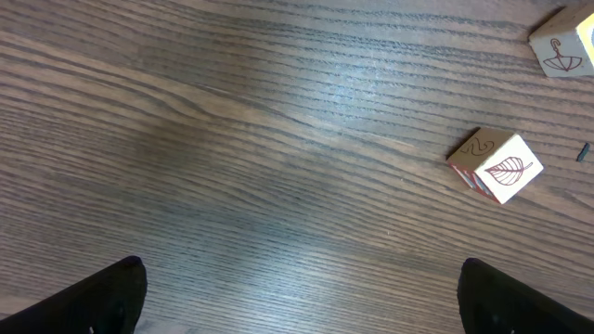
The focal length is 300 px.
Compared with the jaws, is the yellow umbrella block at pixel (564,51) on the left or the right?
Right.
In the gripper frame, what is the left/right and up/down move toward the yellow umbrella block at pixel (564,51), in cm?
Right: 14.6 centimetres; up: 5.8 centimetres.
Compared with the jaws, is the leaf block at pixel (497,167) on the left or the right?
Right.
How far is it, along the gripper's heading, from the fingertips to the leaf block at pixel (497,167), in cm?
7.9 centimetres.
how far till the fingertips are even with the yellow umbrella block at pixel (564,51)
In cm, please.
10.4 centimetres.
